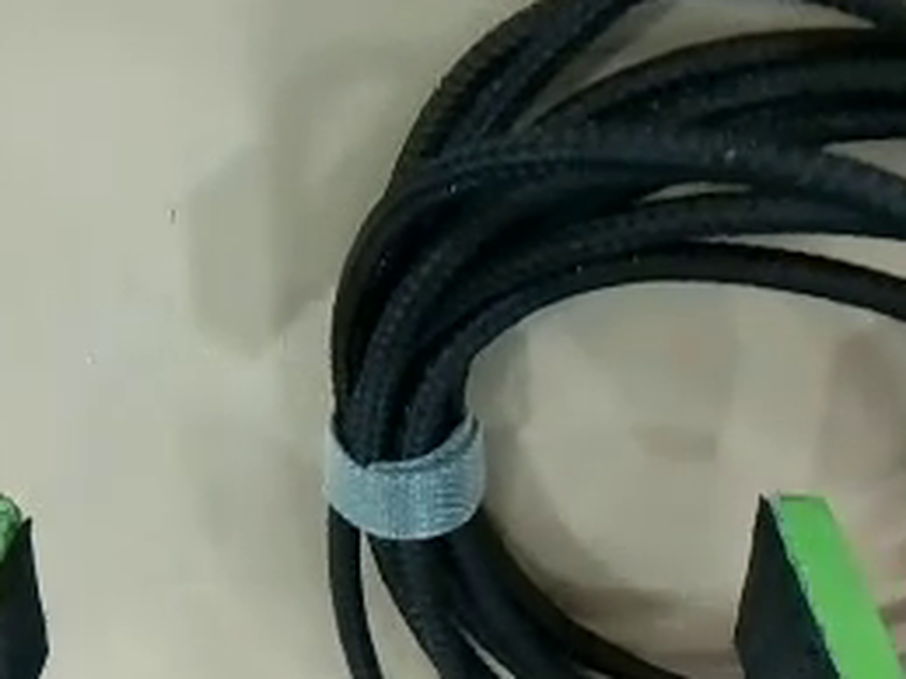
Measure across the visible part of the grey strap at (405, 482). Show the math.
Physical span ≈ 1.9 cm
Edge pixels: (326, 491), (482, 475)
Apparent span = sqrt((482 - 326)^2 + (491 - 475)^2) = 157 px
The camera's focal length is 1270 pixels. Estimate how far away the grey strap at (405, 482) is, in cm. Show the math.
Distance = focal length * physical span / apparent span = 1270 * 1.9 / 157 = 15.4 cm
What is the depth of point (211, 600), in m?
0.191
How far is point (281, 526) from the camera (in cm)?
18.1
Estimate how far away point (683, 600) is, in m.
0.168
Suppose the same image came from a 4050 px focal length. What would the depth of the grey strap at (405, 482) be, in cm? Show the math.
Distance = focal length * physical span / apparent span = 4050 * 1.9 / 157 = 49.0 cm
